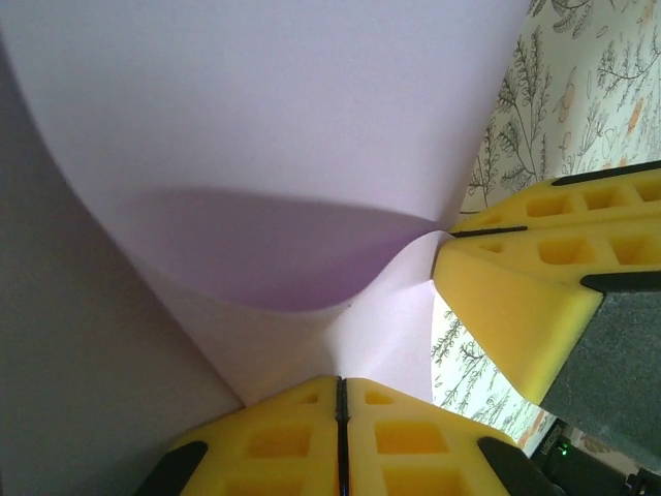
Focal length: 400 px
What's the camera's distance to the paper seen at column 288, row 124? 6.3 cm
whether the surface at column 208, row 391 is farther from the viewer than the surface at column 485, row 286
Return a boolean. false
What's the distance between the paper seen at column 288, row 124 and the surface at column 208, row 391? 4.6 cm
